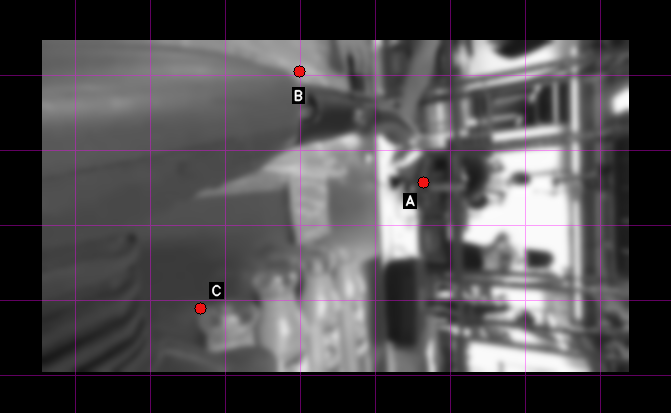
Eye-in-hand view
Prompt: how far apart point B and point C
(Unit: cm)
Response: 41.5 cm.

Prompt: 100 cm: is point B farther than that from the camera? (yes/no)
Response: No.

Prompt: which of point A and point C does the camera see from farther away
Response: Point A.

